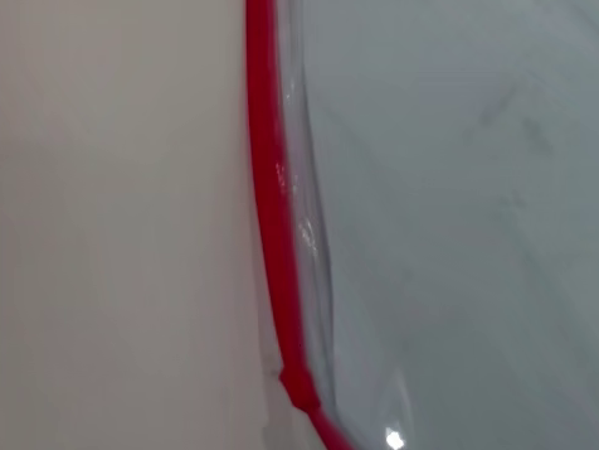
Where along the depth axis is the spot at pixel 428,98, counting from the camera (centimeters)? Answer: 31 centimeters
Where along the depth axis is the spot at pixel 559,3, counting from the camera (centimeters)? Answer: 36 centimeters
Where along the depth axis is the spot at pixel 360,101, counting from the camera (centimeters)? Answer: 30 centimeters
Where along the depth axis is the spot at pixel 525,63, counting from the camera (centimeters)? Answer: 34 centimeters
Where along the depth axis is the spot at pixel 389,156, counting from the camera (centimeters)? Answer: 29 centimeters
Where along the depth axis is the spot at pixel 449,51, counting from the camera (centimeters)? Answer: 33 centimeters
